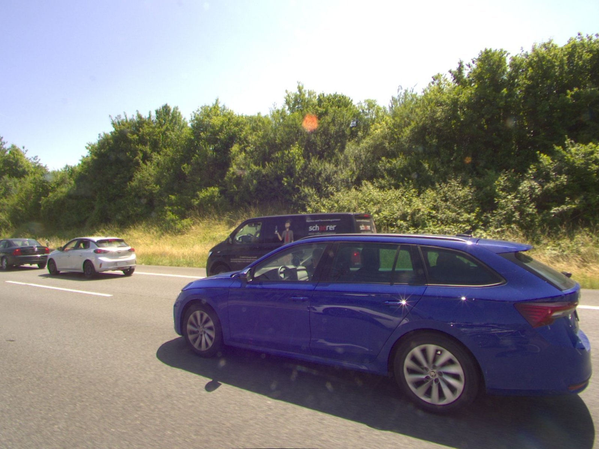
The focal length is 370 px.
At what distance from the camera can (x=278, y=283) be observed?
3.87 m

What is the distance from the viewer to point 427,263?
3.27m

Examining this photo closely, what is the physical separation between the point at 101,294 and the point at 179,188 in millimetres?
23006

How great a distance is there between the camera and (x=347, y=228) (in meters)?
8.22

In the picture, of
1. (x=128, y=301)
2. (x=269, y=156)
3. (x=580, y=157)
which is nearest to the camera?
(x=128, y=301)

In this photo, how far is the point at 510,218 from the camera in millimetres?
15791

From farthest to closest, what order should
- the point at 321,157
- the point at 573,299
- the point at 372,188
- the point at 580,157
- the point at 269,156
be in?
1. the point at 269,156
2. the point at 321,157
3. the point at 372,188
4. the point at 580,157
5. the point at 573,299

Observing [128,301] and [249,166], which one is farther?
[249,166]

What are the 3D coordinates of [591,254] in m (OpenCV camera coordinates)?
(9.69, 0.99, 12.88)

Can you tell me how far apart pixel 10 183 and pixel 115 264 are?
154 feet

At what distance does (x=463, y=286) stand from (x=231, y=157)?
1073 inches

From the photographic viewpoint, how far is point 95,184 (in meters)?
33.1

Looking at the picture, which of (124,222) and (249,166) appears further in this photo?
(124,222)

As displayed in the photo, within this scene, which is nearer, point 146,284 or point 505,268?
point 505,268

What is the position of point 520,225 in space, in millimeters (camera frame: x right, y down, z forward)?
(8918, 39, 15507)

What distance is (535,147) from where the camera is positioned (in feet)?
67.3

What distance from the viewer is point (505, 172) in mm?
17849

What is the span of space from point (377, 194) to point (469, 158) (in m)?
5.69

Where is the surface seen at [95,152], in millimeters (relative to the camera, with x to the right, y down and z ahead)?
(-20140, -6843, 35241)

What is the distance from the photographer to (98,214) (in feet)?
104

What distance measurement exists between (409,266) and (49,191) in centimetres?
4655

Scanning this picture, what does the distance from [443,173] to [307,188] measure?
300 inches

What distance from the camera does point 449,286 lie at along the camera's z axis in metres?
3.18
